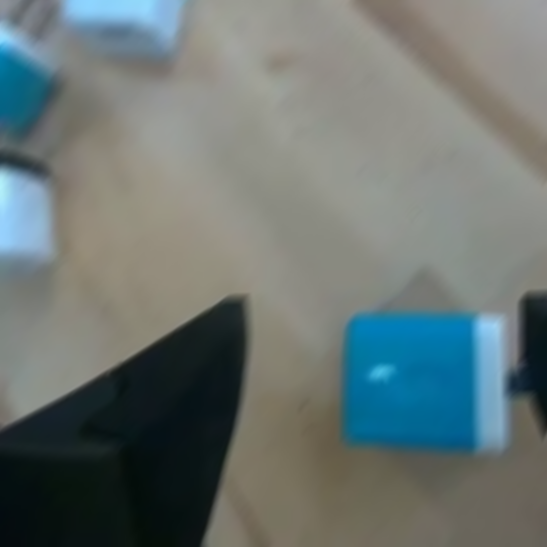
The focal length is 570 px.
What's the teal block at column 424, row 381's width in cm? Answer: About 4.0 cm.
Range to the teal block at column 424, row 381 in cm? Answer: About 14.0 cm.
